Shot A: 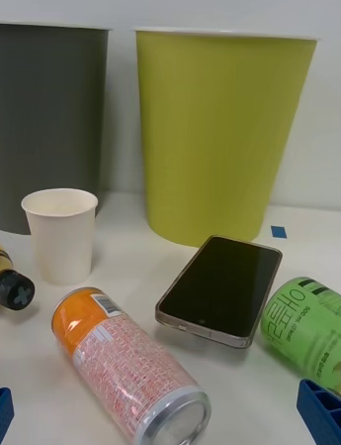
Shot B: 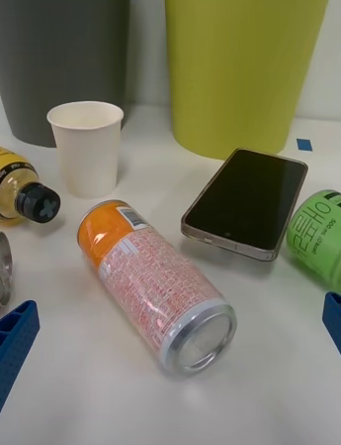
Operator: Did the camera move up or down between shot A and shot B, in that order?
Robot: down
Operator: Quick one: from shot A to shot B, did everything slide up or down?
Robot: up
